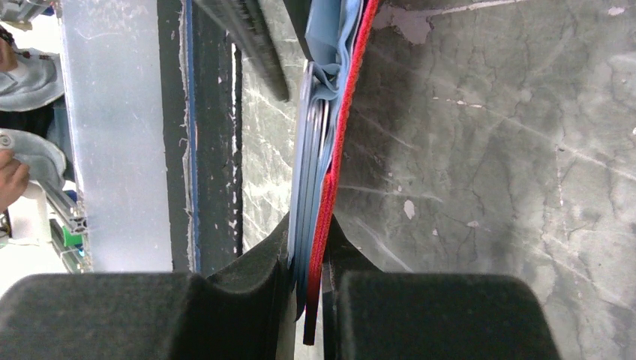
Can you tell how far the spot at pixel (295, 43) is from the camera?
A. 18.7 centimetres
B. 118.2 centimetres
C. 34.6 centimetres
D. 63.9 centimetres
A
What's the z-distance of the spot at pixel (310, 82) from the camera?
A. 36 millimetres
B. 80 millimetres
B
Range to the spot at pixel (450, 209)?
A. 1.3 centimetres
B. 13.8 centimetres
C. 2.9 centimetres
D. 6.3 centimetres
B
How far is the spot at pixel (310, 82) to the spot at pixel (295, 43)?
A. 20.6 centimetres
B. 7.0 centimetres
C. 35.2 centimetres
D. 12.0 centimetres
D
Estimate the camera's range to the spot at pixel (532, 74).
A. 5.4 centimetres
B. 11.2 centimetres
B
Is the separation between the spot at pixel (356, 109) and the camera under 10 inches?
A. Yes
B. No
A
